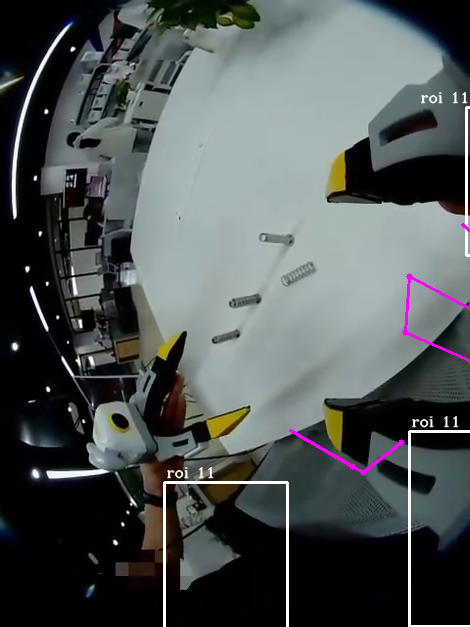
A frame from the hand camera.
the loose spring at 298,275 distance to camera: 0.28 m.
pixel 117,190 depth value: 1.00 m.
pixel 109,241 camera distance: 3.97 m.
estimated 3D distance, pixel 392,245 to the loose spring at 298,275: 0.14 m.
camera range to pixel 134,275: 4.41 m.
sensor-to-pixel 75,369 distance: 4.44 m.
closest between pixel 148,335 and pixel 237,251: Pixel 237,251.
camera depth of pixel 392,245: 0.17 m.
